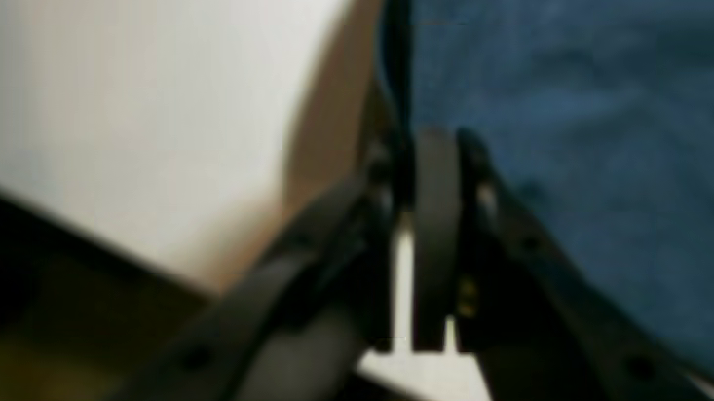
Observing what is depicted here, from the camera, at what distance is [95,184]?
0.14 metres

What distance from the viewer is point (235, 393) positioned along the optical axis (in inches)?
2.39

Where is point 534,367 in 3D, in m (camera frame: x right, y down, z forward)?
(0.027, 0.025, 0.077)

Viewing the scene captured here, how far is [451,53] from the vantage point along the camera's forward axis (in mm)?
140

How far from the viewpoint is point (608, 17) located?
15.1cm

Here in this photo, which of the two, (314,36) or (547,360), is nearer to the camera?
(547,360)

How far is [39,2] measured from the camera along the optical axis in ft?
0.43

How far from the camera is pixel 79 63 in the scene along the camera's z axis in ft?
0.44

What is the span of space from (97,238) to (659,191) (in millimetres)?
166

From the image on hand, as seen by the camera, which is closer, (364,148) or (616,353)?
(616,353)

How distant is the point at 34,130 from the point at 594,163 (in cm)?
15.3

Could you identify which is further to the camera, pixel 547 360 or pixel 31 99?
pixel 31 99

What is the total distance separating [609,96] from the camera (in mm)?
155

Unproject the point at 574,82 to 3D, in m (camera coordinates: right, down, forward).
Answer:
(0.066, -0.036, 0.154)

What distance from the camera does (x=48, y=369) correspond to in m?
0.85

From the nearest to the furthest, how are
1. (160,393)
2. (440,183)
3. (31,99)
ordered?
(160,393) → (440,183) → (31,99)

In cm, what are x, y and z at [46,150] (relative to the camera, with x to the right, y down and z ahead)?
(-7.4, -1.2, 13.7)

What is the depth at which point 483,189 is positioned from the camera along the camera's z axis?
0.10 metres

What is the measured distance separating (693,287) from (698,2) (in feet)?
0.31

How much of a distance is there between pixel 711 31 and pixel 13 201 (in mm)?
202

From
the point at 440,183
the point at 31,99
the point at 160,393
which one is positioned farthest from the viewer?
the point at 31,99

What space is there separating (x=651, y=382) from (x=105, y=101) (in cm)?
13.1

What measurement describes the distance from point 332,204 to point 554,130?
0.291 feet
